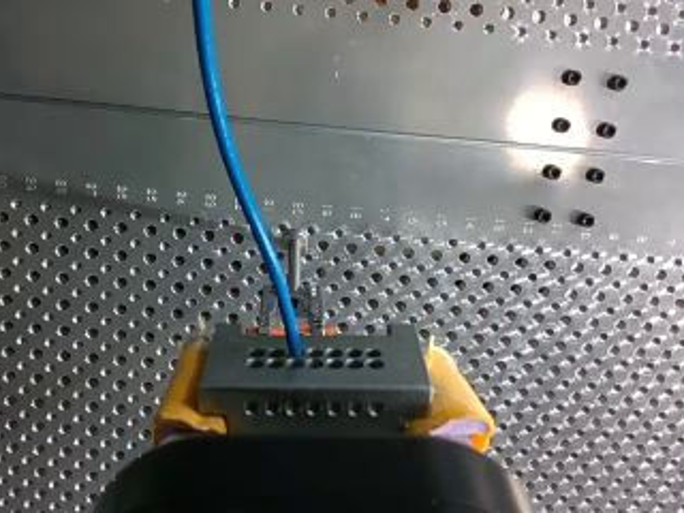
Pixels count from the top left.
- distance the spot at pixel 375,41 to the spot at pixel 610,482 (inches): 15.0
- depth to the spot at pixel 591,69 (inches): 16.8
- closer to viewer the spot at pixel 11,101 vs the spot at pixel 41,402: spot at pixel 11,101
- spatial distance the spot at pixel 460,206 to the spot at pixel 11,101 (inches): 11.9
